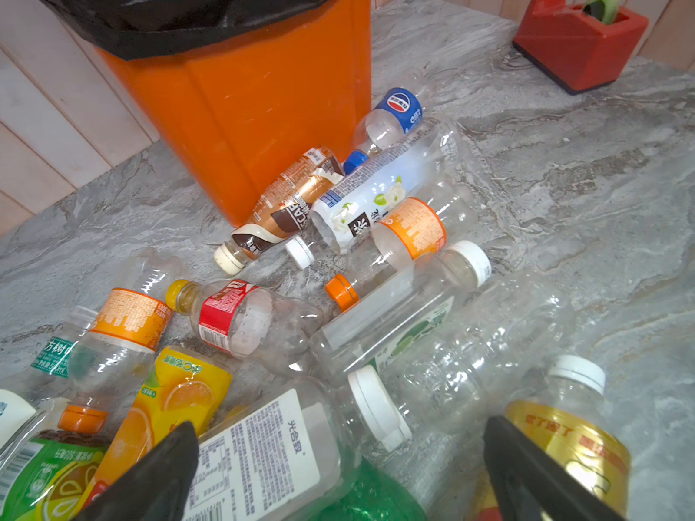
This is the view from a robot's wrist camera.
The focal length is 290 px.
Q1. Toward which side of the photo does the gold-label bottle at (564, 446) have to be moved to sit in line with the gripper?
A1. left

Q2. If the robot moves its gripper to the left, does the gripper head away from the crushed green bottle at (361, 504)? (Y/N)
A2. Y

